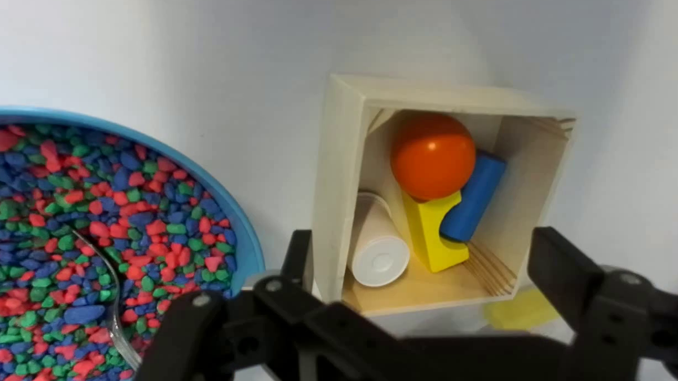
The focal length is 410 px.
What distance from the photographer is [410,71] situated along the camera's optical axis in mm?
252

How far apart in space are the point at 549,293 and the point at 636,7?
0.245 metres

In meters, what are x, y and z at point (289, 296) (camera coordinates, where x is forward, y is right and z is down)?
(0.110, -0.013, 0.029)

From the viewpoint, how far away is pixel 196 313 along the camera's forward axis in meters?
0.102

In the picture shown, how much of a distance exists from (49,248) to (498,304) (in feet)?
1.070

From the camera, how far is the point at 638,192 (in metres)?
0.361

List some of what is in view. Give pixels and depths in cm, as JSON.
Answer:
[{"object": "blue cylinder", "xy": [472, 197], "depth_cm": 26.2}, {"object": "white cap", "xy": [381, 259], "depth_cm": 24.0}, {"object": "orange ball", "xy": [432, 157], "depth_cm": 23.1}, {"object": "yellow block", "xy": [434, 238], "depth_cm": 26.8}, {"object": "wooden box", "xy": [337, 185], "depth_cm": 22.4}]

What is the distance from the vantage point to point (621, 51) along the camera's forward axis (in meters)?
0.287

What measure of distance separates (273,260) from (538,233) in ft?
0.603

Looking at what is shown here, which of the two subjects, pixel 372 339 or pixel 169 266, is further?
pixel 169 266

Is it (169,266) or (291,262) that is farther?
(169,266)

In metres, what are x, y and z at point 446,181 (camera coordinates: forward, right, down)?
(0.237, 0.063, -0.005)

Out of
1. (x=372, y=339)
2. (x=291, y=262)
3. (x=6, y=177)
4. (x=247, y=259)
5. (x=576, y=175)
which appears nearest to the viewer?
(x=372, y=339)

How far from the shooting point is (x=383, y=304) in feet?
0.810

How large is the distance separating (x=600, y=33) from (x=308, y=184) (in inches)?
8.87

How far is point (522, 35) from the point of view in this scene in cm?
26.1

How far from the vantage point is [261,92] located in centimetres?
23.4

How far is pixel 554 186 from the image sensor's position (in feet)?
0.784
